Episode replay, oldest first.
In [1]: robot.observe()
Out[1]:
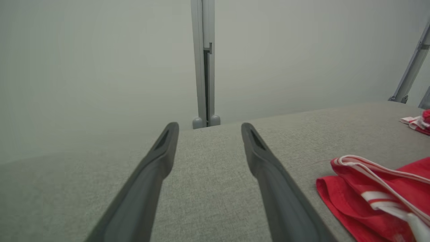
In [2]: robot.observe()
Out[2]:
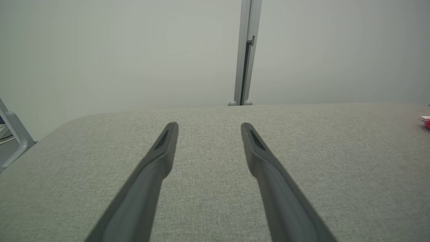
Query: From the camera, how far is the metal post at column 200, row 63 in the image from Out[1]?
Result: About 545 mm.
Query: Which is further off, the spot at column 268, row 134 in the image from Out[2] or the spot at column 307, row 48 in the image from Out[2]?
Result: The spot at column 307, row 48 in the image from Out[2].
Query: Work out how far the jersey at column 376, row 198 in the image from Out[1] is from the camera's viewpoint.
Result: About 152 mm.
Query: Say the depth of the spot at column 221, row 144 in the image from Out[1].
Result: About 290 mm.
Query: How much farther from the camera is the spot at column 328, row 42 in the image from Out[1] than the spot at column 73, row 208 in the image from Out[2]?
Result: 423 mm.
